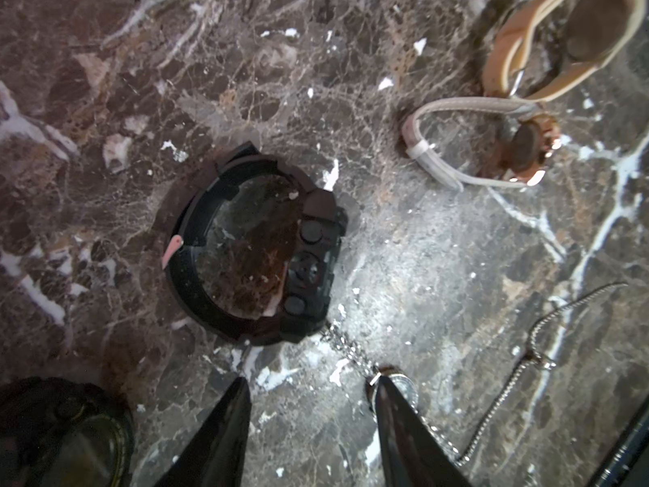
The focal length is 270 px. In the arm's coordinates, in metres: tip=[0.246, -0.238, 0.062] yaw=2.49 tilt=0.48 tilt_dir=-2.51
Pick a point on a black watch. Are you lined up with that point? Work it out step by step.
Black watch: at (185, 235)
Spot straight below the gripper: (297, 337)
Gap right in the image ≈ -0.050 m
Gap up in the image ≈ 0.051 m
Image right, in the arm's axes = (cos(yaw), sin(yaw)) = (cos(2.49), sin(2.49)) = (-0.795, 0.606)
Image up, in the arm's axes = (-sin(yaw), cos(yaw)) = (-0.606, -0.795)
Move = gap right * image right + gap up * image up = -0.050 * (-0.795, 0.606) + 0.051 * (-0.606, -0.795) = (0.009, -0.071) m
Target = tip + move = (0.246, -0.238) + (0.009, -0.071) = (0.255, -0.309) m
Length of the move = sqrt(0.009^2 + (-0.071)^2) = 0.072 m
Lined up (within 0.02 m)? 0.072 >= 0.02, so no
